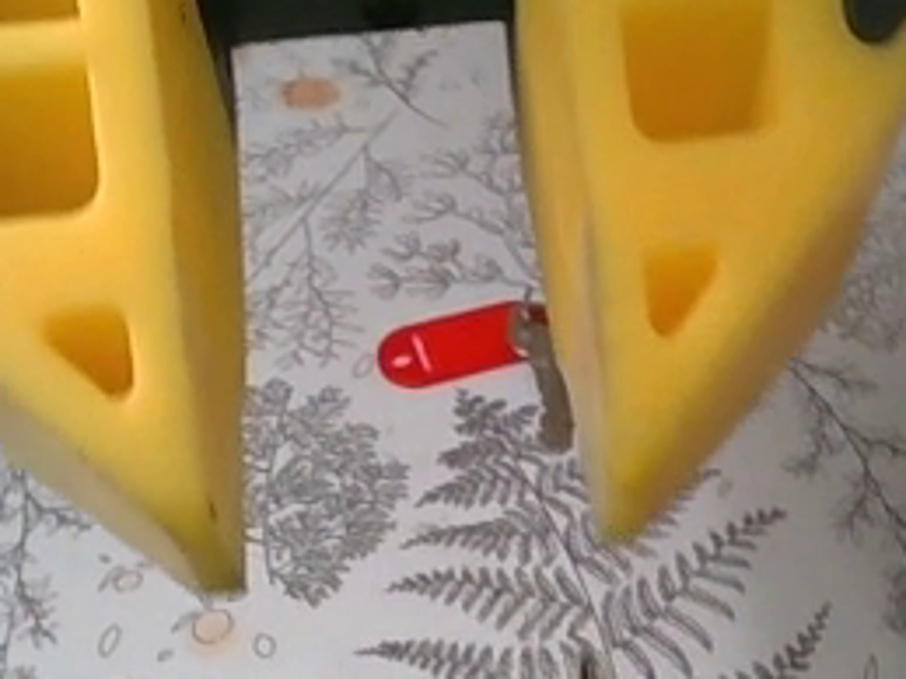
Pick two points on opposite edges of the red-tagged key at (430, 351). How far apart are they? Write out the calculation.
Actual size ~ 3.5 cm
Endpoints: (378, 362), (508, 336)
Size in pixels = sqrt((508 - 378)**2 + (362 - 336)**2) = 133 px
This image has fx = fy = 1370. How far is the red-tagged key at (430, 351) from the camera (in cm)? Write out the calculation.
Depth = focal length * actual size / size in pixels = 1370 * 3.5 / 133 = 36.1 cm
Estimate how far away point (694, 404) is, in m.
0.090
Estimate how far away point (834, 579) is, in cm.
30.6
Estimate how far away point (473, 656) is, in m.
0.294
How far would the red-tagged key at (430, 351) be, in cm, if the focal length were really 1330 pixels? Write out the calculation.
Depth = focal length * actual size / size in pixels = 1330 * 3.5 / 133 = 35.0 cm
